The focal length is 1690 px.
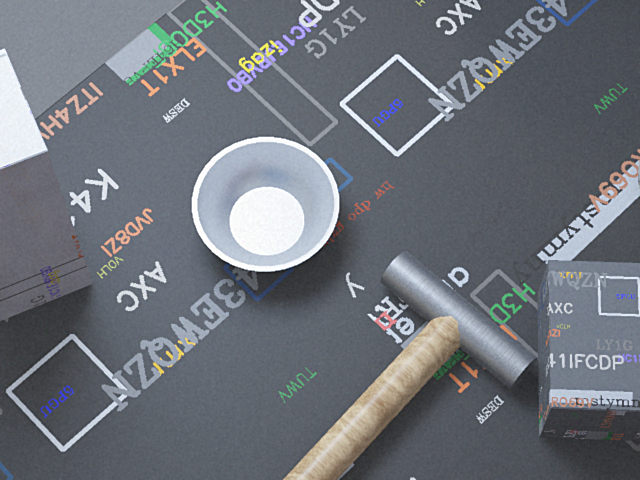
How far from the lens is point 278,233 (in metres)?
1.13

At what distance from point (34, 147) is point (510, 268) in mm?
346

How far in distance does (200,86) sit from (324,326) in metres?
0.20

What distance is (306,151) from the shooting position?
1120 millimetres

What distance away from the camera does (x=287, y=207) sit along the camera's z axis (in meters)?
1.14

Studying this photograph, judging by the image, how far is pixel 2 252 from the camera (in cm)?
102.1

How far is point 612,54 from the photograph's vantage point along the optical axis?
1.19m

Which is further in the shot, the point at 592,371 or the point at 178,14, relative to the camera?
the point at 178,14

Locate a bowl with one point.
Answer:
(265, 204)

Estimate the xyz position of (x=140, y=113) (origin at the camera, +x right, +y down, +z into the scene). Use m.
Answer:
(-0.124, -0.087, 1.168)

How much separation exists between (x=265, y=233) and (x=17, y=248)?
0.18m

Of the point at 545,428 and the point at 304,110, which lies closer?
the point at 545,428

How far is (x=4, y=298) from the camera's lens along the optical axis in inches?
42.50

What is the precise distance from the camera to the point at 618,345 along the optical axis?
1.03 meters

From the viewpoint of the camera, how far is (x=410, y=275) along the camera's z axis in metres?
1.09

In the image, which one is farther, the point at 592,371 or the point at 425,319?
the point at 425,319

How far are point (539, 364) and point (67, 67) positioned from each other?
1141 mm

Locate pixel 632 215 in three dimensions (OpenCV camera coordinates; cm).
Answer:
(21.0, -1.6, 113.6)
